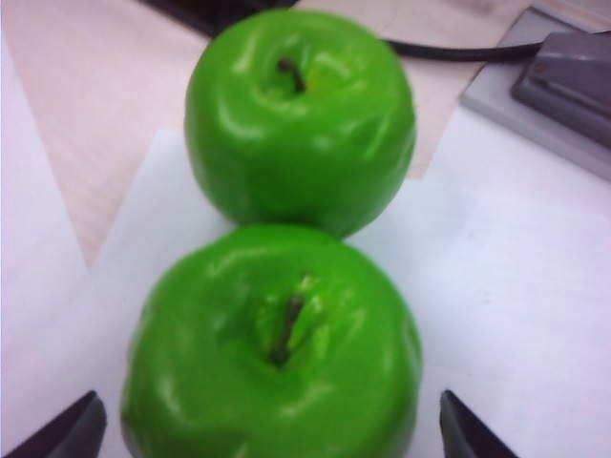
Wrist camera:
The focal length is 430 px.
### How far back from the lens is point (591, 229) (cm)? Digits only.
19.6

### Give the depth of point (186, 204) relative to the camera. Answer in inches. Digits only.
7.6

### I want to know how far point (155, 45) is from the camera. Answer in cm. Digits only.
23.7

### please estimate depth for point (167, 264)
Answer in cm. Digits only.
18.0

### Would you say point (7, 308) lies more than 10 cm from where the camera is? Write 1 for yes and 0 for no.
1

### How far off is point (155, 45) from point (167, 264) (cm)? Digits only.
13.0

